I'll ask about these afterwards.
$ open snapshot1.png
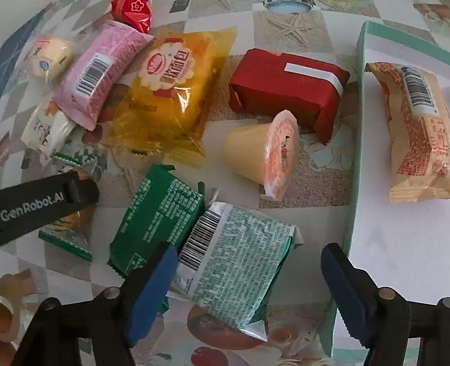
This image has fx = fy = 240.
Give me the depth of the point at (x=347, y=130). 143mm.
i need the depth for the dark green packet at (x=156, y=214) 130mm.
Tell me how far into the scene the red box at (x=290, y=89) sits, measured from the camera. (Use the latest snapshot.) 128mm.
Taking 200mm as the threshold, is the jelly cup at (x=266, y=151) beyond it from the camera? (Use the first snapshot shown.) No.
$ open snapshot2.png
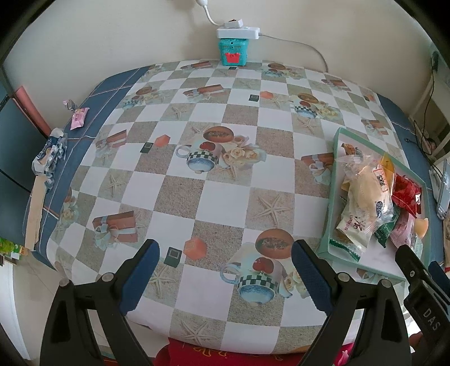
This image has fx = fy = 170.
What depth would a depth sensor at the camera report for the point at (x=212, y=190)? 246mm.
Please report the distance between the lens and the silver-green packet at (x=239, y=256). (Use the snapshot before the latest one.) 116mm.
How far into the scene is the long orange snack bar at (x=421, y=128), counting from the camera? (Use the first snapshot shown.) 96mm.
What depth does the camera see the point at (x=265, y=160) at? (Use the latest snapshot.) 261mm.
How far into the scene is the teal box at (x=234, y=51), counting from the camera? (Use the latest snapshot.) 359mm.
